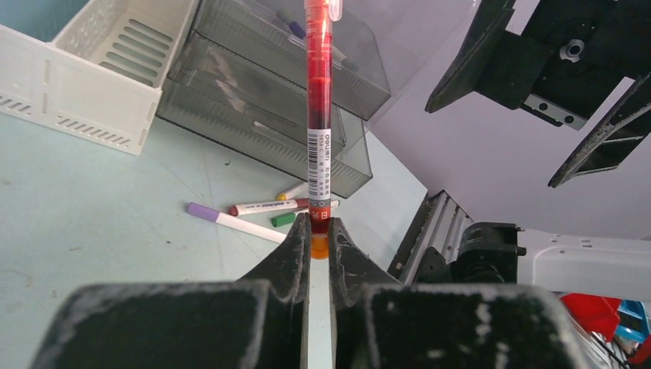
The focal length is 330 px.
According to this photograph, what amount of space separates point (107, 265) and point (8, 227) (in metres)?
0.07

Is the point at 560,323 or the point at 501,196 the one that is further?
the point at 501,196

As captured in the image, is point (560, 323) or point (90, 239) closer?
point (560, 323)

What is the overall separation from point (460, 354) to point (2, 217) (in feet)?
1.11

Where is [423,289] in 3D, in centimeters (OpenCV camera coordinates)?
(1.0, 1.1, 3.4)

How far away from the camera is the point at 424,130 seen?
707 millimetres

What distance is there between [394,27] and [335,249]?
20.53 inches

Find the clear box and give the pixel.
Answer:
(276, 84)

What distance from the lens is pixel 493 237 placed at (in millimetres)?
403

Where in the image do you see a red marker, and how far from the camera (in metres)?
[265,208], 0.391 metres

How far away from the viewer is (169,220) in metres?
0.32

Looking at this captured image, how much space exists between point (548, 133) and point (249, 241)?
57.5 centimetres

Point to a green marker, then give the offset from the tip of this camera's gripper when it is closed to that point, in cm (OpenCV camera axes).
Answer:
(284, 218), offset (-5.0, 2.2, 25.2)

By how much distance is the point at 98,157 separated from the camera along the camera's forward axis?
319 millimetres

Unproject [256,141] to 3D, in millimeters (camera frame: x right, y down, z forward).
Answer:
(-74, -46, 345)

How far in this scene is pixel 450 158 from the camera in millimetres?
707

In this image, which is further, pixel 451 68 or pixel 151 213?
pixel 151 213

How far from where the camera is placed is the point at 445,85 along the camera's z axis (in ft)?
0.74

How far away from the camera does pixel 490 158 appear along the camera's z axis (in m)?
0.67

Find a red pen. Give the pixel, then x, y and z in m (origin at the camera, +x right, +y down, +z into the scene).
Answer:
(318, 115), at (-0.003, -0.027, 0.128)

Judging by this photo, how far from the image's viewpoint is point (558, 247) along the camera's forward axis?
365 mm
